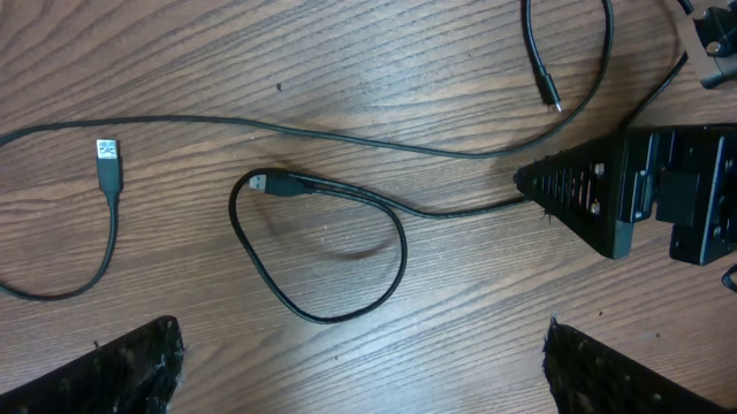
Operator: Along the viewing direction, how far away is the surface at (571, 255)? No need to be exact.
Robot: 32 cm
Operator: Of the surface at (204, 127) and the surface at (142, 391), which sits deeper in the scene?
Robot: The surface at (204, 127)
Operator: I'd like the distance from the camera to the surface at (57, 44). No need to be exact.
Robot: 26 cm
Operator: The surface at (366, 165) — depth? No need to be exact.
Robot: 29 cm
Operator: what is distance of the surface at (70, 30) to the camera
No need to be exact.
Robot: 25 cm
